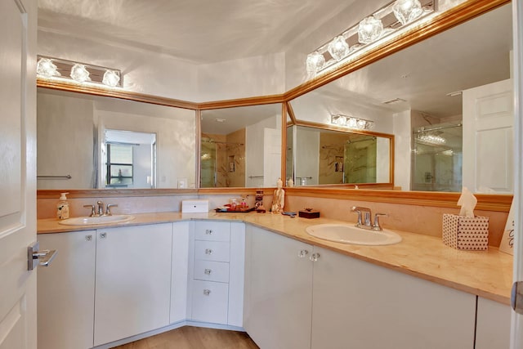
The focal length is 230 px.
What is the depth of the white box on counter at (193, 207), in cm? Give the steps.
Edges: (181, 206), (209, 206)
Actual size ≈ 24.9 cm
Size in the image = 209 − 181 = 28 px
Depth = focal length × actual size ÷ size in the image = 230 × 24.9 ÷ 28 = 204.5 cm
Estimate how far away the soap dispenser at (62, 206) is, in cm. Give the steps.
Edges: (63, 192), (63, 219)
Actual size ≈ 19.9 cm
Size in the image = 219 − 192 = 27 px
Depth = focal length × actual size ÷ size in the image = 230 × 19.9 ÷ 27 = 169.5 cm
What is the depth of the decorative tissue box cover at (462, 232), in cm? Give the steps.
Edges: (442, 232), (488, 232)
Actual size ≈ 18.9 cm
Size in the image = 488 − 442 = 46 px
Depth = focal length × actual size ÷ size in the image = 230 × 18.9 ÷ 46 = 94.5 cm
